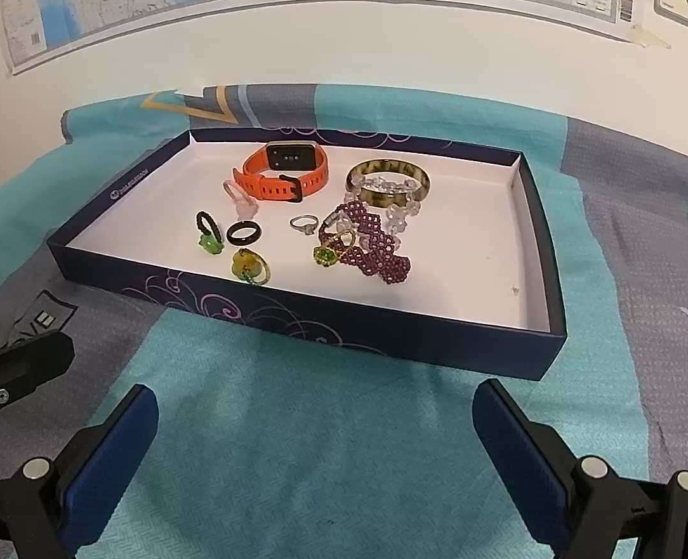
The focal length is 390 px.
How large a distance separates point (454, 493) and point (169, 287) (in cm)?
16.2

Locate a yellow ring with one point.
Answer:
(249, 266)

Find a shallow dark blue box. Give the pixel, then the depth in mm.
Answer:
(311, 326), 172 mm

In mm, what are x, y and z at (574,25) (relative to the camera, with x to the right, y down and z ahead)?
(219, -231, 255)

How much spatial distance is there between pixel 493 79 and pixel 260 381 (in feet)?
1.100

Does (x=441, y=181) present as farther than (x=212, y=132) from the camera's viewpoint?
No

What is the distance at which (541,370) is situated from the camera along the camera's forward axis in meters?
0.152

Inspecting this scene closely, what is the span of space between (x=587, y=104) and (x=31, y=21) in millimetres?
796

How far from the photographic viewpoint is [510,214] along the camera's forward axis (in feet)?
0.841

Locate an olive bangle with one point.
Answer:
[387, 178]

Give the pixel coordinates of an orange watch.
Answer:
(284, 170)

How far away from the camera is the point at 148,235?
249 millimetres

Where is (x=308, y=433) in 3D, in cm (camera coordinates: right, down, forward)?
(-1.3, 6.1, 14.6)

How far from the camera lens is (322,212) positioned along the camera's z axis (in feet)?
0.852

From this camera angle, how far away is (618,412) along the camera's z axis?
140mm

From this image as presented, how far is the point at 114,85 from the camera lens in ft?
1.427

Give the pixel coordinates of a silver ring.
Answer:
(302, 223)

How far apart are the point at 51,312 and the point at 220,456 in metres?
0.156

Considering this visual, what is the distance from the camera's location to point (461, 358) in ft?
0.524

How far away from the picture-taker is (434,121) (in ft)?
1.132

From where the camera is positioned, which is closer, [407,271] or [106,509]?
[106,509]

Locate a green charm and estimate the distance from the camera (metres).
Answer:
[209,243], 0.226 metres

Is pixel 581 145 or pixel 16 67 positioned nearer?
pixel 581 145
